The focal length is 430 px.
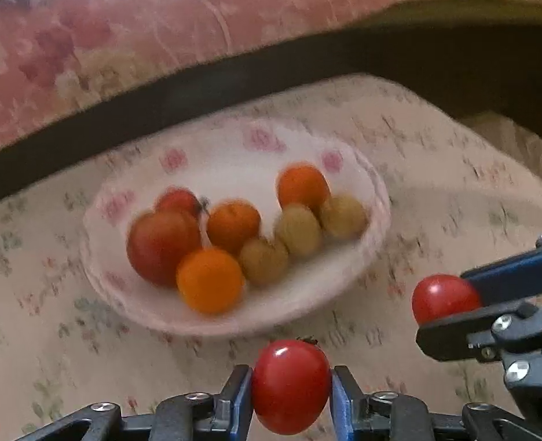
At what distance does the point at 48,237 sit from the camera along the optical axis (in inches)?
11.60

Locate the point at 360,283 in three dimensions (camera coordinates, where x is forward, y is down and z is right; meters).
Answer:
(0.239, 0.035, 0.050)

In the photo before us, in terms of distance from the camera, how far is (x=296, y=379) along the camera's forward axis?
0.417ft

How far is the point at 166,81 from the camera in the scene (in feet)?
1.166

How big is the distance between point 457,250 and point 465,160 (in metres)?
0.101

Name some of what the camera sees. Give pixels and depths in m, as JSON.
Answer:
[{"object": "small red tomato", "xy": [290, 387], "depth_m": 0.126}, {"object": "white flowered bowl", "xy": [341, 285], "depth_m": 0.199}, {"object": "pink quilt", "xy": [93, 36], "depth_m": 0.313}]

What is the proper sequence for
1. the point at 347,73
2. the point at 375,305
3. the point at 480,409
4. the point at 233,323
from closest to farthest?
the point at 480,409, the point at 233,323, the point at 375,305, the point at 347,73

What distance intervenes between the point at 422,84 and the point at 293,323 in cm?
38.8

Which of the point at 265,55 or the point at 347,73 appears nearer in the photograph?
the point at 265,55

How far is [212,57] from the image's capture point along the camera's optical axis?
0.362 m

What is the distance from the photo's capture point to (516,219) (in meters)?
0.263

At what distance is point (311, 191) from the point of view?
24.6 centimetres

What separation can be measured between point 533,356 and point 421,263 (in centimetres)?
14.4

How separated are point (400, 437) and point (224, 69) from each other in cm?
35.2

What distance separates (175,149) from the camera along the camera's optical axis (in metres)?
0.310

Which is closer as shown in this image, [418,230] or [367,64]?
[418,230]

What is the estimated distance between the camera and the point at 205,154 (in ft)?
1.033

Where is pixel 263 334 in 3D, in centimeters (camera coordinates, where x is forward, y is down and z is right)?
(22.2, 5.9, -0.4)
